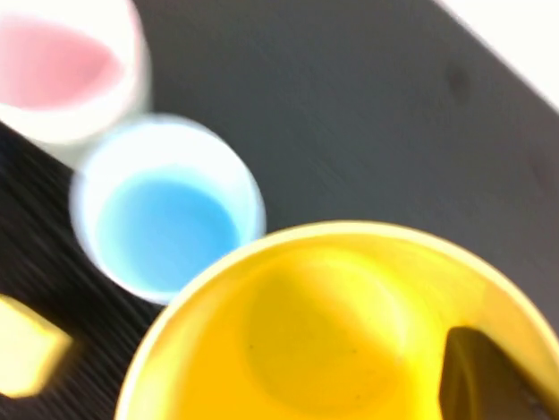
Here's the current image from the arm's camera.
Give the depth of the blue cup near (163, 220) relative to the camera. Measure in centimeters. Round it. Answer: 32 centimeters.
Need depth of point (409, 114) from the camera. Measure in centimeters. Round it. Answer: 35 centimeters.
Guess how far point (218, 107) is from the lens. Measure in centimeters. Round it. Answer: 34 centimeters.
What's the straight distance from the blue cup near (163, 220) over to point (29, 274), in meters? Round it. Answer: 0.08 meters.
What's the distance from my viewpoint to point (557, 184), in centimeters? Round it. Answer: 35 centimeters.
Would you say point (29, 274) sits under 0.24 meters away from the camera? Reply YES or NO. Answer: NO.
